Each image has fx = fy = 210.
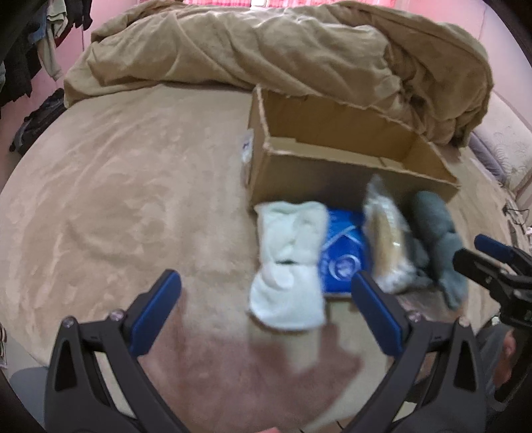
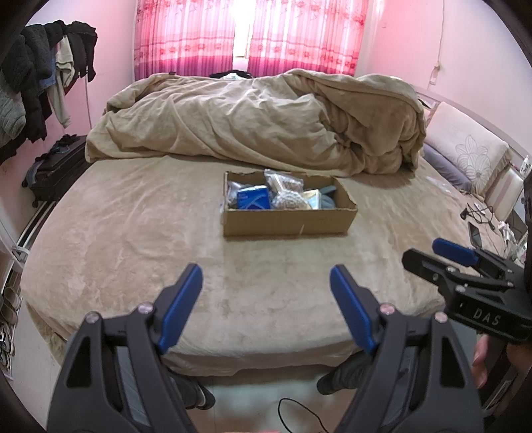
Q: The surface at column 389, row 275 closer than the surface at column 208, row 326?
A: No.
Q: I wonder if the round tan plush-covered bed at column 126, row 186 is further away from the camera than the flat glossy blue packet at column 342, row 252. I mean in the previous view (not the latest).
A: Yes.
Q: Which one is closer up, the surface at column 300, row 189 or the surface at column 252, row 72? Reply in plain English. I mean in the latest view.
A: Of the two, the surface at column 300, row 189 and the surface at column 252, row 72, the one nearest the camera is the surface at column 300, row 189.
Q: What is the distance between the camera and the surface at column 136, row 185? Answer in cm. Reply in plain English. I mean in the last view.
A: The scene depth at the surface at column 136, row 185 is 44.5 cm.
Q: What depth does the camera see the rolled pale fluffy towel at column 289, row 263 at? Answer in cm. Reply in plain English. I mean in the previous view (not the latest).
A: The photo places the rolled pale fluffy towel at column 289, row 263 at a depth of 12.4 cm.
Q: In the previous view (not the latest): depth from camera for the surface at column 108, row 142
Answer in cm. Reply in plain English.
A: The surface at column 108, row 142 lies at roughly 20.9 cm from the camera.
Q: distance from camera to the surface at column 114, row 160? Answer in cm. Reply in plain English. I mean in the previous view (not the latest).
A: The photo places the surface at column 114, row 160 at a depth of 19.1 cm.
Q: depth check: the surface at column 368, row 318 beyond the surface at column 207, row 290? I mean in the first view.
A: No.
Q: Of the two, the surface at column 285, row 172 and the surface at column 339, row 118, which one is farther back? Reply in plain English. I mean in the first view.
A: Measured from the camera, the farther of the surface at column 285, row 172 and the surface at column 339, row 118 is the surface at column 339, row 118.
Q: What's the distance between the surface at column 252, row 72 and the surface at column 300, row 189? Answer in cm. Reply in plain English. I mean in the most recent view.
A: A straight line from the surface at column 252, row 72 to the surface at column 300, row 189 would be 258.3 cm long.
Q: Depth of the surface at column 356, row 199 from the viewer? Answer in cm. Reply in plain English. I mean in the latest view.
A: The estimated depth of the surface at column 356, row 199 from the camera is 52.6 cm.
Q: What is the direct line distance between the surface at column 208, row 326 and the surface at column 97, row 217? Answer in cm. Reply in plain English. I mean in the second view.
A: Taking depth into account, the surface at column 208, row 326 and the surface at column 97, row 217 are 34.3 cm apart.
